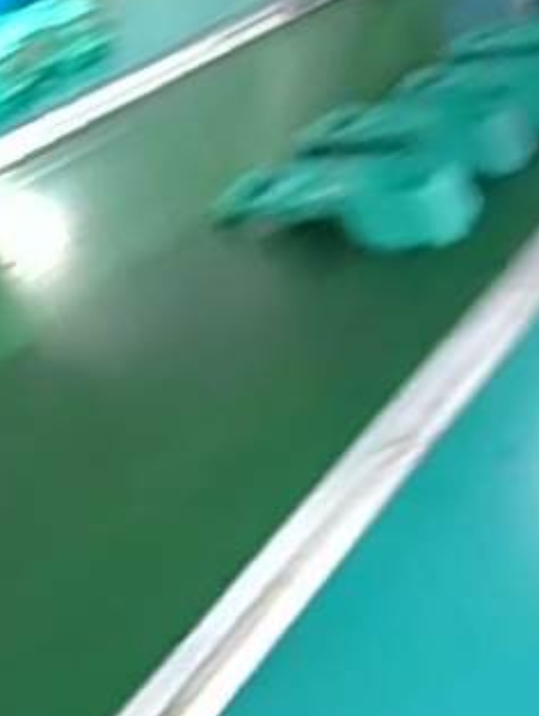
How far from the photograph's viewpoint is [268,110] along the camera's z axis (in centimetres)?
169.0

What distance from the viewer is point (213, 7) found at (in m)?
1.954

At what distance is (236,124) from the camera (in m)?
1.700

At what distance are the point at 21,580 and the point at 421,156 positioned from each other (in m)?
0.493

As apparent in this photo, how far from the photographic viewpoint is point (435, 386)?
2.832ft

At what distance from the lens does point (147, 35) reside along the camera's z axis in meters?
1.877

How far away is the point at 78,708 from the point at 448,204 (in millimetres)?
487

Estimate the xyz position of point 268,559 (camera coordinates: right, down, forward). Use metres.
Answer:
(-0.001, 0.106, 0.688)

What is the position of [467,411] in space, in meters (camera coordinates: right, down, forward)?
(0.119, 0.033, 0.812)

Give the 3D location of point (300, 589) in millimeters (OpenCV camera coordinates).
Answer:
(16, 122, 689)

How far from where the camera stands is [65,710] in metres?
0.715

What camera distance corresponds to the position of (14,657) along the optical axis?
70.9 cm

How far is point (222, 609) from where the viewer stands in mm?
656

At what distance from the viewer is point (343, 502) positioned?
29.22 inches
